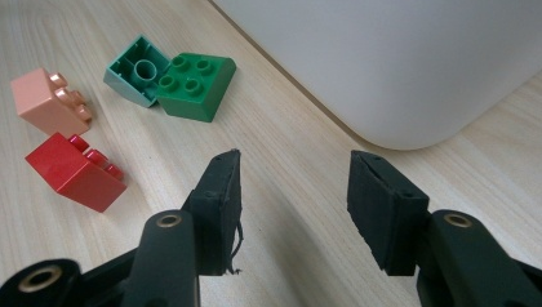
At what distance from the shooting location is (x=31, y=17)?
0.822 feet

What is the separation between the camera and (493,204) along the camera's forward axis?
0.132m

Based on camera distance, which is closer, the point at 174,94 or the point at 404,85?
the point at 404,85

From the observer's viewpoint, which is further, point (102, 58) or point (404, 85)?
point (102, 58)

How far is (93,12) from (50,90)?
13.0 centimetres

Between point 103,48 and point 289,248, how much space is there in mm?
209

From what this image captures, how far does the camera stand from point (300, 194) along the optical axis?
0.471ft

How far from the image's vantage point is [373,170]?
0.270 ft

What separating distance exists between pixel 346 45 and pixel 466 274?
0.286ft

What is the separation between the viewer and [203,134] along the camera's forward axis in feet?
0.550

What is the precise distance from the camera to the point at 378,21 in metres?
0.089

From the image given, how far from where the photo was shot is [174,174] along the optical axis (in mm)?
157

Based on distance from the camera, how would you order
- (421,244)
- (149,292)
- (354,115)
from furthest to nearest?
(354,115) → (421,244) → (149,292)

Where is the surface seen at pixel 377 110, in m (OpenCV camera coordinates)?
(0.045, -0.018, 0.120)

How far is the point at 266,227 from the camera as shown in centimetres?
13.7

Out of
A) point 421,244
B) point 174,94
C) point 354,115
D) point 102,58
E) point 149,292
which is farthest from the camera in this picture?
point 102,58

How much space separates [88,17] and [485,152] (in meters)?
0.311

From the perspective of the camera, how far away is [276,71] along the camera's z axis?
0.612 feet

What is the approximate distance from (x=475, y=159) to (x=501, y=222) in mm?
33

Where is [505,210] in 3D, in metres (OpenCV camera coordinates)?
(0.109, 0.027, 0.130)

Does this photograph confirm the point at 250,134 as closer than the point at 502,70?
No

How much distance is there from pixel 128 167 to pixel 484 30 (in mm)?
172

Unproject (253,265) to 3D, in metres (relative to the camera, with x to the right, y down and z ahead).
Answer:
(-0.008, 0.052, 0.129)
